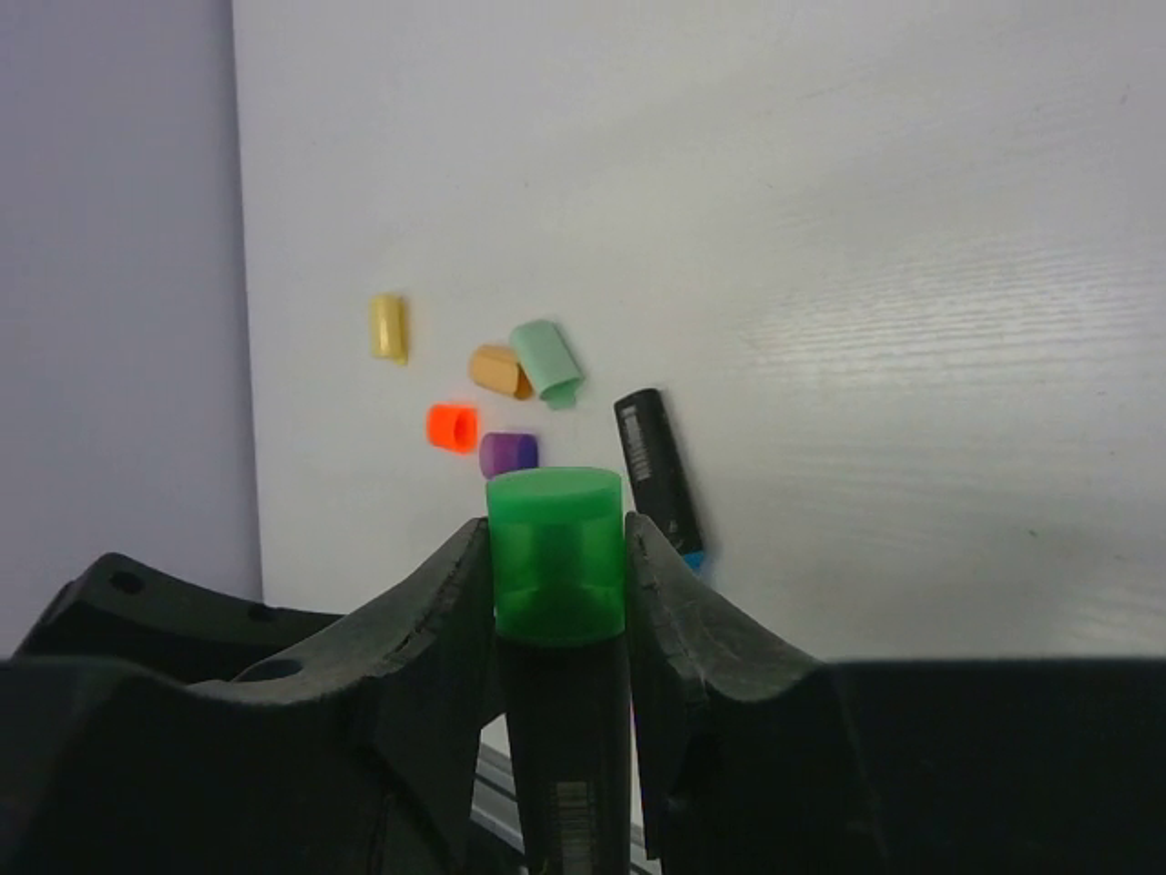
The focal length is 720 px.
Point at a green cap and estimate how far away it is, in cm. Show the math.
Position in the image: (556, 518)
Edge pixels: (552, 470), (561, 646)
Size in pixels = sqrt((561 - 552)^2 + (646 - 470)^2) = 176 px
Actual size ≈ 3.4 cm
Depth = focal length * actual size / size in pixels = 720 * 3.4 / 176 = 13.9 cm
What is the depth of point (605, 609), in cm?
13.9
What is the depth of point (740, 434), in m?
0.287
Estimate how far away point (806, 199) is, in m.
0.260
